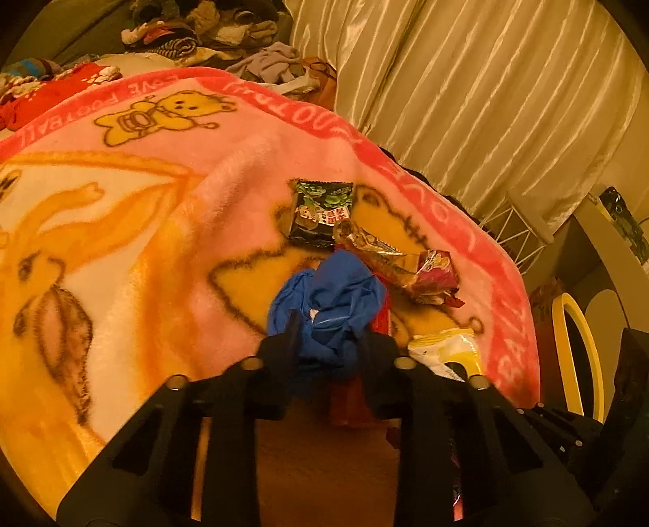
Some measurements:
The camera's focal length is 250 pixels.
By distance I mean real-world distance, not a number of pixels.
The Euclidean distance from the spot at (282, 90) to the spot at (318, 438) measures 1296 mm.
The z-distance from the camera to the spot at (372, 59) is 966 mm.
The distance between the lens and the spot at (340, 69) is 1046 mm.
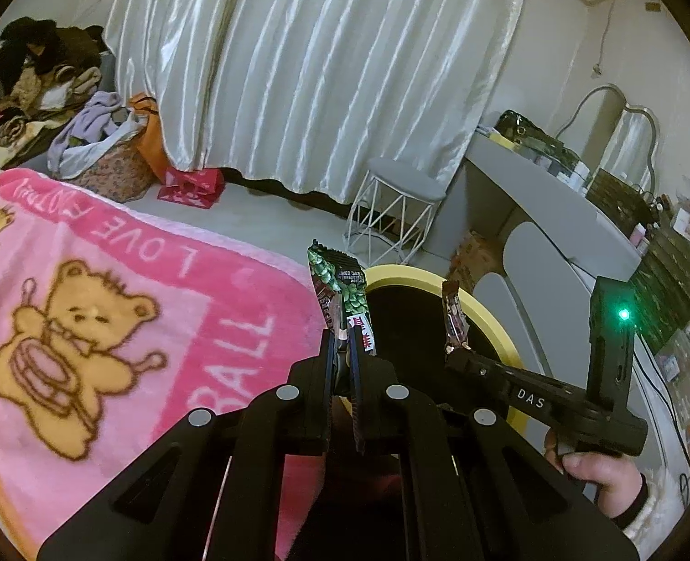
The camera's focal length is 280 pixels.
The Euclidean distance from the spot at (431, 76) to the spot at (307, 176) measures 795 mm.
The z-distance from the camera to the spot at (431, 76) is 990 mm.
The distance between the lens and the spot at (184, 221) is 1117 mm.
